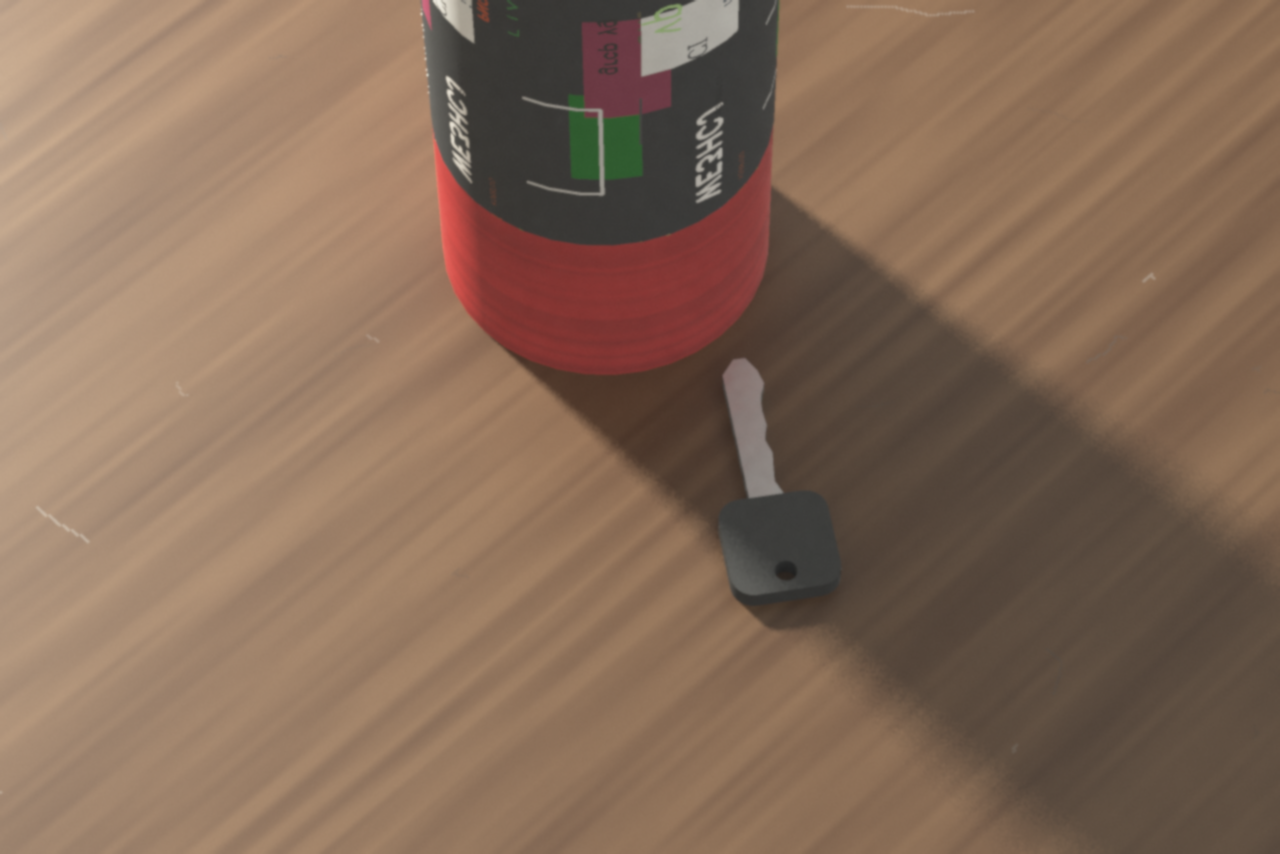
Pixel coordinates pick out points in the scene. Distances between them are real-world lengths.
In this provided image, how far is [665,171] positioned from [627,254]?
0.89 inches

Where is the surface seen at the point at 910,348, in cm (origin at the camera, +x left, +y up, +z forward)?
(-4.9, 1.4, 63.9)

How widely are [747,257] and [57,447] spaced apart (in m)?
0.127

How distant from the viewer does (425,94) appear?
670mm

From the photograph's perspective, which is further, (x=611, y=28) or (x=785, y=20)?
(x=785, y=20)

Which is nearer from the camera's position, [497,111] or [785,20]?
[497,111]

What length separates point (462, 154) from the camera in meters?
0.599

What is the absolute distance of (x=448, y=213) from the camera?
0.625 metres

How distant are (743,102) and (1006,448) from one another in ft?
0.278

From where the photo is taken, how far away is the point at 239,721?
1.964ft

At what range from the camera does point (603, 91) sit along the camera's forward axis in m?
0.566

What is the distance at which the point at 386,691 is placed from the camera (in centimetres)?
60.1

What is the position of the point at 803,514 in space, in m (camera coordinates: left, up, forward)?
(-0.028, -0.015, 0.615)

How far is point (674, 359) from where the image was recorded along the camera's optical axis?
2.089 feet

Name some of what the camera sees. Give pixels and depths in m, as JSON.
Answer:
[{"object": "key", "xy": [771, 514], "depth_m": 0.616}]

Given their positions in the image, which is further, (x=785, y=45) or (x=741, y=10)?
(x=785, y=45)

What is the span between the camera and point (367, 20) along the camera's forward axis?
680mm

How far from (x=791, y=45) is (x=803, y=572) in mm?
119
